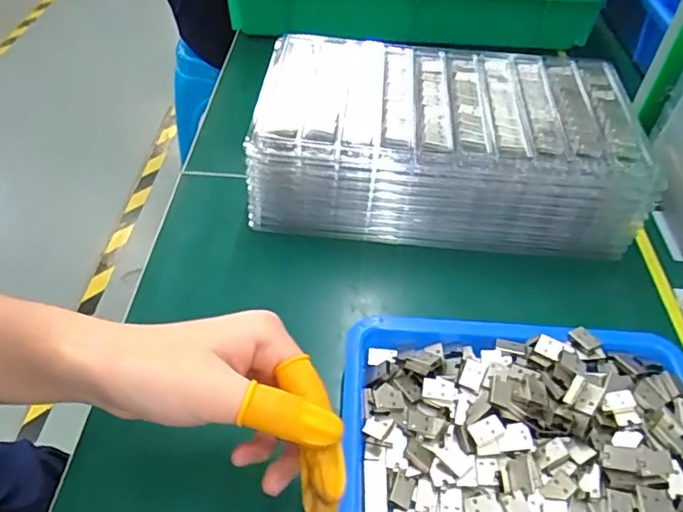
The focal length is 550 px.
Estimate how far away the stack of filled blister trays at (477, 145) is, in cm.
45.7
